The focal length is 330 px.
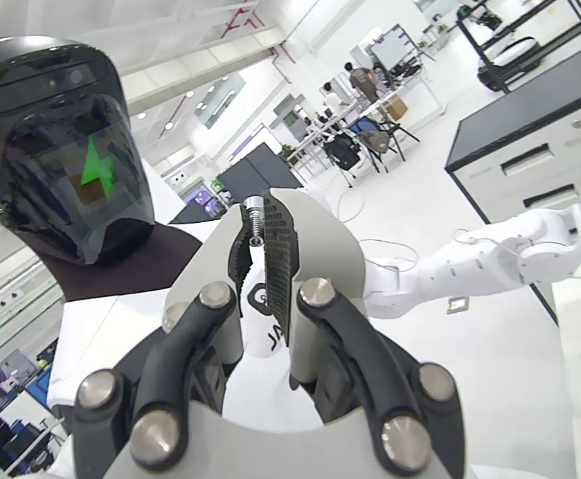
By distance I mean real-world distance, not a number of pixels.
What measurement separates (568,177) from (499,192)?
0.161 m

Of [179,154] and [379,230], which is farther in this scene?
[179,154]

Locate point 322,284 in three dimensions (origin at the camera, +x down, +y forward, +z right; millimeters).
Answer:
(12, 89, 7)

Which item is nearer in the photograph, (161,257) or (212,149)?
(161,257)

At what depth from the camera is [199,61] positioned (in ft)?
18.826

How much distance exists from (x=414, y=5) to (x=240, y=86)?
3456mm

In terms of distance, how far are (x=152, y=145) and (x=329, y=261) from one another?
22.273 ft

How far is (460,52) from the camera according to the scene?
4487mm

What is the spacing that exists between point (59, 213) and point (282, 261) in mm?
290

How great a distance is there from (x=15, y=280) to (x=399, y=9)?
765.3 cm

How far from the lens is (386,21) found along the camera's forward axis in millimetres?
5530

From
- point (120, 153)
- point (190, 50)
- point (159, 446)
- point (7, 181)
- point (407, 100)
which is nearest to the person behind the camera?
point (159, 446)

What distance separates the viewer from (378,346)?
0.250ft

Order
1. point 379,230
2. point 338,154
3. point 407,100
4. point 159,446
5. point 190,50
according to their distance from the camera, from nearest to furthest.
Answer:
point 159,446 → point 379,230 → point 338,154 → point 407,100 → point 190,50

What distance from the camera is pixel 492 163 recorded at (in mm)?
863

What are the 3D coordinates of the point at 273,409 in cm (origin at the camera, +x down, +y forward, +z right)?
(14.8, 29.9, -1.8)

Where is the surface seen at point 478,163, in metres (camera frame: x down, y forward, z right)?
(-0.201, 0.878, 0.500)

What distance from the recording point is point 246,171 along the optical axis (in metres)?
4.528

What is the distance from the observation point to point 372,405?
0.066 m

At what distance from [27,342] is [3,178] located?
6.142 metres

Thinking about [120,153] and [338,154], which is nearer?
[120,153]

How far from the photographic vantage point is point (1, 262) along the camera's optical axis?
504.1 cm

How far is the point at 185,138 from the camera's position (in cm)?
623.3
